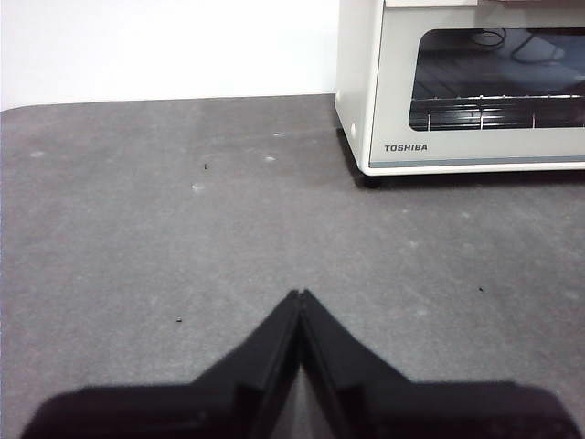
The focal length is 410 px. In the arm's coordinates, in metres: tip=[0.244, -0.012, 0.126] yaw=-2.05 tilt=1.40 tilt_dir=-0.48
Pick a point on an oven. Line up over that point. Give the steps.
Oven: pixel (457, 151)
Where the gripper would land: below the picture
Gap right in the picture ≈ 0.149 m
Gap up in the picture ≈ 0.285 m
Picture right, in the arm's axes = (cos(yaw), sin(yaw)) = (cos(-2.05), sin(-2.05)) = (-0.461, -0.887)
Picture up, in the arm's axes = (-sin(yaw), cos(yaw)) = (0.887, -0.461)
Move = gap right × picture right + gap up × picture up = 0.149 × (-0.461, -0.887) + 0.285 × (0.887, -0.461) = (0.184, -0.264) m
New position = tip + move = (0.244, -0.012) + (0.184, -0.264) = (0.428, -0.276) m
Length of the move = √(0.184² + (-0.264)²) = 0.322 m
Lined up already (within 0.02 m)? 0.322 ≥ 0.02, so no
